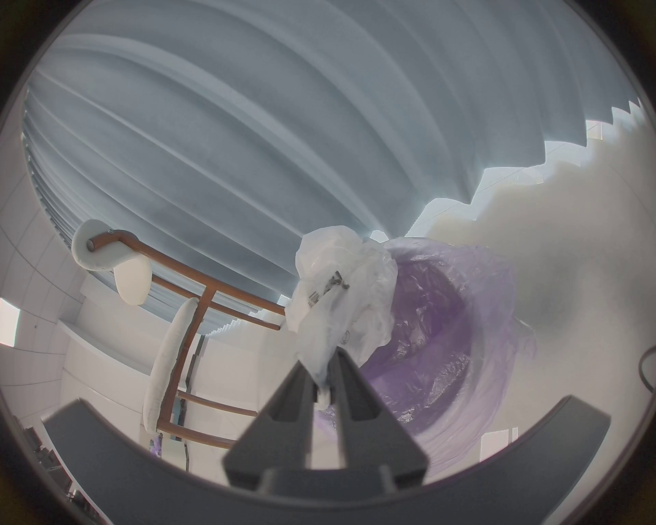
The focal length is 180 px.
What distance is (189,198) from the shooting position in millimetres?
415

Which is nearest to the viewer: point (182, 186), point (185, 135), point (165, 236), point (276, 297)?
point (185, 135)

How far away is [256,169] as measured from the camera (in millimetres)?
371

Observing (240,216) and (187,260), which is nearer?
(240,216)

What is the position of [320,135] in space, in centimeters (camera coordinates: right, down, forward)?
(-1.2, -23.4, 28.1)

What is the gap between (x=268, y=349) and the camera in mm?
809

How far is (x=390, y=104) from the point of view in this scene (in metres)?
0.259

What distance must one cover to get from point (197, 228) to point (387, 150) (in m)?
0.653

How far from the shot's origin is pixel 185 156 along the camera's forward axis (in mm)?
290

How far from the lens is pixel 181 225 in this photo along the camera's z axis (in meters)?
0.521

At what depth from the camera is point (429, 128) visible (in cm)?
25.4

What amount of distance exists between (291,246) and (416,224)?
40.1 centimetres

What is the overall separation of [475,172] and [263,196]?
493 millimetres

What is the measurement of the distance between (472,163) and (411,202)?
17.6cm

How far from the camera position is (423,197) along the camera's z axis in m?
0.422

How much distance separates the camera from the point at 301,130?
0.866 feet

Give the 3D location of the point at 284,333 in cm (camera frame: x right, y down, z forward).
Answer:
(-20.3, 33.6, 79.5)

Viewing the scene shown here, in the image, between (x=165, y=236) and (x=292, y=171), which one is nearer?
(x=292, y=171)

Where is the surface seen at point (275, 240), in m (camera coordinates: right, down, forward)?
(-0.169, -0.074, 0.565)

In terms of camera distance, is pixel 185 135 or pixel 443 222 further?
pixel 443 222

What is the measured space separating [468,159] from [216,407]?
43.22 inches

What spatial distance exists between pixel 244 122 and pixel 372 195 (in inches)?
13.63

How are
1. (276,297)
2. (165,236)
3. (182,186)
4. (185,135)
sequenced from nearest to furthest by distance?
(185,135) < (182,186) < (165,236) < (276,297)
